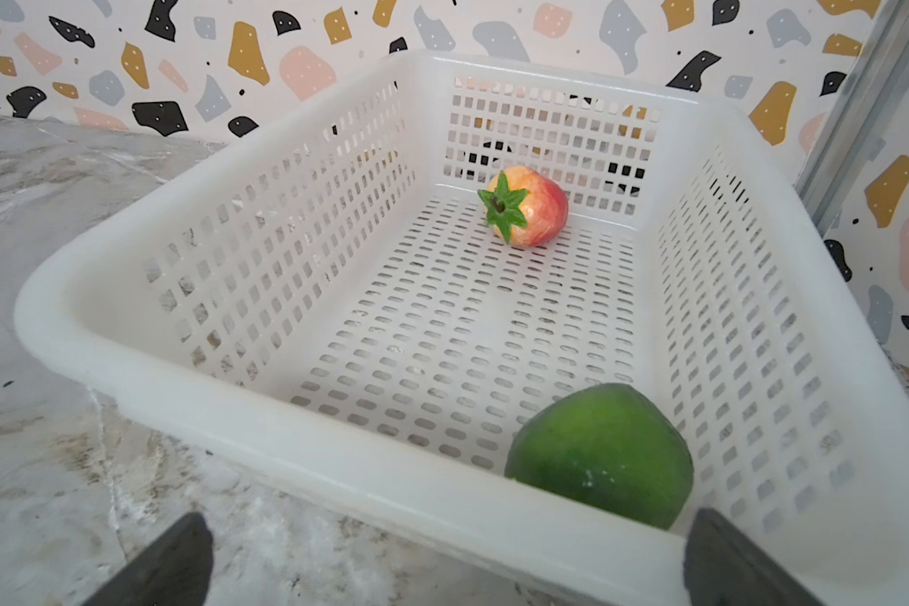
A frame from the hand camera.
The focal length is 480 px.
Q: Pulled directly away from the camera, would the green fruit at [597, 451] lead the way ahead of the red fruit at [526, 202]?
A. yes
B. no
A: B.
Q: If air were blown at the green fruit at [597, 451] from the photo's middle outward, which way would the green fruit at [597, 451] be pushed, right or left?
A. left
B. right
A: B.
Q: Adding atmospheric haze in post, where far objects fade toward gray, which of the red fruit at [526, 202] or the green fruit at [597, 451] would keep more of its original color?
A. the green fruit
B. the red fruit
A: A.
